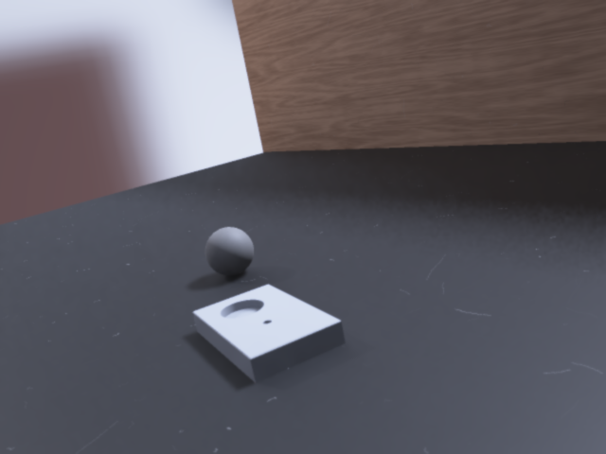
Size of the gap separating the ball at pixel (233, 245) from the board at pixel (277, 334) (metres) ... 0.06 m
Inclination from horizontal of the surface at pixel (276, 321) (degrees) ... 0°
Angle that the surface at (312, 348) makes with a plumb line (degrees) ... 0°
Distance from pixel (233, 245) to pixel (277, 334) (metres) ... 0.15 m
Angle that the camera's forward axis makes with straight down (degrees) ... 76°
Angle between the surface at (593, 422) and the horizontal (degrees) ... 0°
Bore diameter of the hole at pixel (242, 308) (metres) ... 0.03 m
